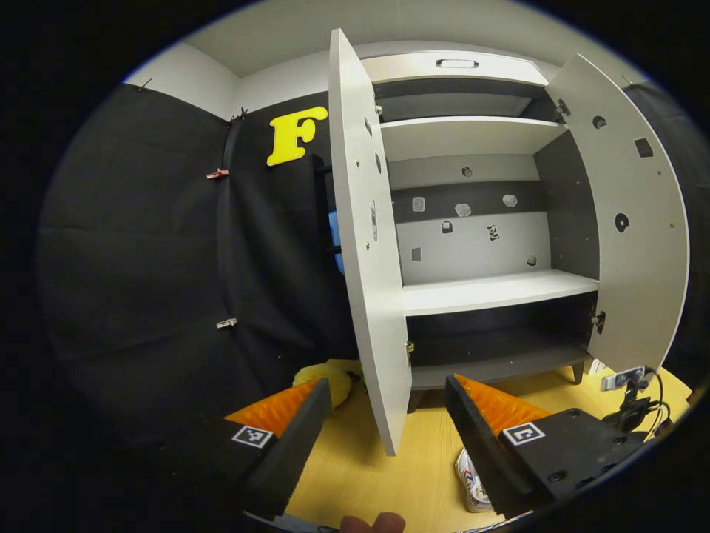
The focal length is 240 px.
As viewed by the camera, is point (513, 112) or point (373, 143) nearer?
point (373, 143)

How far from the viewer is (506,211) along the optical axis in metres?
0.591

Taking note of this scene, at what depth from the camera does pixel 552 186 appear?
47.5 cm

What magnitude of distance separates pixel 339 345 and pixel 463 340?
0.512 meters

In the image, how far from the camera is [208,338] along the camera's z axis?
749 millimetres

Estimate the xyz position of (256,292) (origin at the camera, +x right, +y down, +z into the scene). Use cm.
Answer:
(-40.9, 11.7, 91.2)

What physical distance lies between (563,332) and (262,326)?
1.064 meters

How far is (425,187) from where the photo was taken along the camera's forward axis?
0.645m

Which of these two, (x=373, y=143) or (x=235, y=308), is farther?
(x=235, y=308)

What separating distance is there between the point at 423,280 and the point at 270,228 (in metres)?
0.624

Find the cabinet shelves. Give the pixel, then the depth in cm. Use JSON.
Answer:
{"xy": [496, 290], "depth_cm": 46.4}

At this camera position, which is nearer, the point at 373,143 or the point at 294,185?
the point at 373,143

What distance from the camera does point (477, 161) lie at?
0.587 meters

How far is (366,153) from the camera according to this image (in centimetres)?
26.3

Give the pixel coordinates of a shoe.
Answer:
[470, 481]

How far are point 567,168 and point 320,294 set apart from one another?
0.951 meters

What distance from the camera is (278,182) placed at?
889 mm

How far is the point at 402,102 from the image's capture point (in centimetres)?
51.0

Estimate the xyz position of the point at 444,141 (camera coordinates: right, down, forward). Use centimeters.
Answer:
(22.1, -37.1, 50.2)
